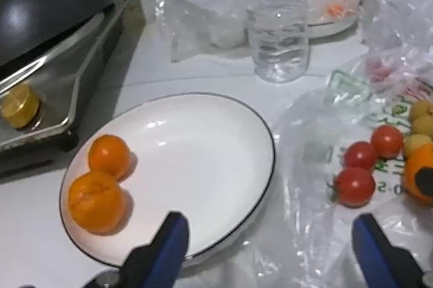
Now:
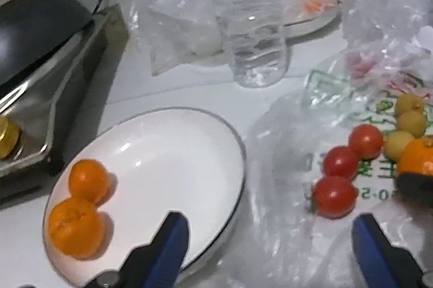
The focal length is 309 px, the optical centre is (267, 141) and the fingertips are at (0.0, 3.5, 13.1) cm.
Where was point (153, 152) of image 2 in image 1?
[176, 135]
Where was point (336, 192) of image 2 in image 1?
[358, 183]
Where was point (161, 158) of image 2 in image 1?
[184, 141]
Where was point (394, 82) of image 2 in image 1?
[410, 88]
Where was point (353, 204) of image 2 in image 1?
[371, 196]
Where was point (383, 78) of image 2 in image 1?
[400, 83]
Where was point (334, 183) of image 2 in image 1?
[356, 174]
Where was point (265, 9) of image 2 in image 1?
[296, 8]
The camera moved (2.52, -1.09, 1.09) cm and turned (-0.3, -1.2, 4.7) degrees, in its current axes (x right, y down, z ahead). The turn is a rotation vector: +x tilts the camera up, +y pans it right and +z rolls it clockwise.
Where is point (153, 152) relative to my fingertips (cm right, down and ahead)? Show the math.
In image 1: (176, 135)
Lens distortion: too large to triangulate
Depth by eye ≈ 26.6 cm
Right of the camera ≈ -10.3 cm
Down from the camera ≈ 1.0 cm
Offset = (right, down, depth) − fingertips = (-10.3, 1.0, 26.6) − (0.0, 3.5, 13.1) = (-10.3, -2.5, 13.5) cm
Is that point where the fingertips would close? no
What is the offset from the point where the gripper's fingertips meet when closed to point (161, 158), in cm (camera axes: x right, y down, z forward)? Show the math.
In image 1: (184, 141)
Lens distortion: too large to triangulate
Depth by eye ≈ 26.2 cm
Right of the camera ≈ -9.4 cm
Down from the camera ≈ 1.5 cm
Offset = (right, down, depth) − fingertips = (-9.4, 1.5, 26.2) − (0.0, 3.5, 13.1) = (-9.4, -2.0, 13.1) cm
Is that point where the fingertips would close? no
